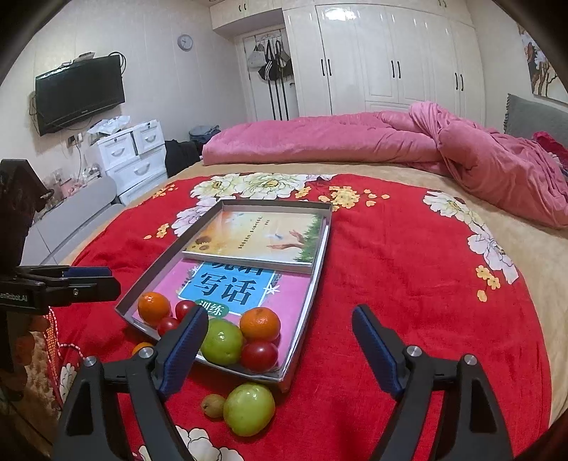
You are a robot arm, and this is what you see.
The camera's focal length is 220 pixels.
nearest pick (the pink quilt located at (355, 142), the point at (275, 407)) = The point at (275, 407)
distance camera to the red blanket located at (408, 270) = 24.1 centimetres
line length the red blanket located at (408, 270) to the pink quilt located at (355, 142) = 53.0 centimetres
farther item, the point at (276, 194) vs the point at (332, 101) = The point at (332, 101)
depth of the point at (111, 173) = 101.3 centimetres
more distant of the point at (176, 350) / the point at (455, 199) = The point at (455, 199)
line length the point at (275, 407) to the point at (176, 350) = 12.0 centimetres
